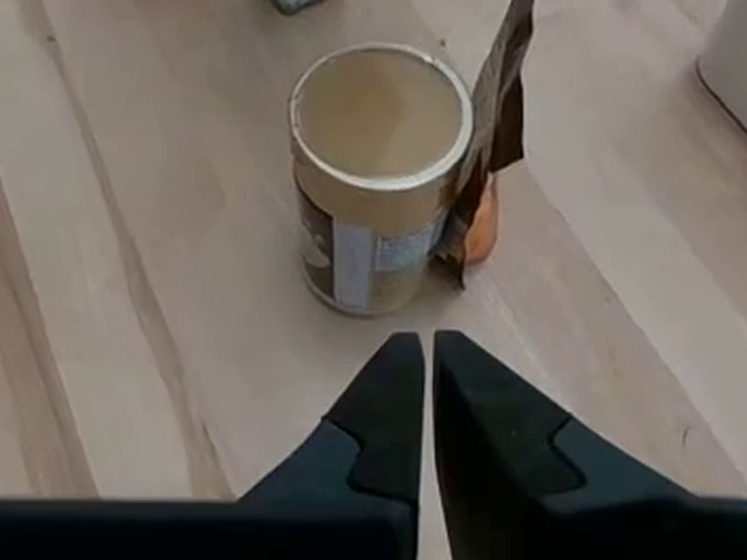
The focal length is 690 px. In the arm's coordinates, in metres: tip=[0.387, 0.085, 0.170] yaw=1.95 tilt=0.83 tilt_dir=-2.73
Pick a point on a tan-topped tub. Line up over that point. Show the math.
Tan-topped tub: pixel (378, 172)
Spot straight below the gripper: (401, 494)
Offset right in the picture ≈ -0.008 m
Offset up in the picture ≈ 0.081 m
Picture right, in the arm's axes = (cos(yaw), sin(yaw)) = (cos(1.95), sin(1.95)) = (-0.370, 0.929)
Picture up, in the arm's axes = (-sin(yaw), cos(yaw)) = (-0.929, -0.370)
Move = offset right × picture right + offset up × picture up = -0.008 × (-0.370, 0.929) + 0.081 × (-0.929, -0.370) = (-0.072, -0.037) m
New position = tip + move = (0.387, 0.085) + (-0.072, -0.037) = (0.315, 0.048) m
Length of the move = √((-0.072)² + (-0.037)²) = 0.081 m
Lined up already (within 0.02 m)? 0.081 ≥ 0.02, so no
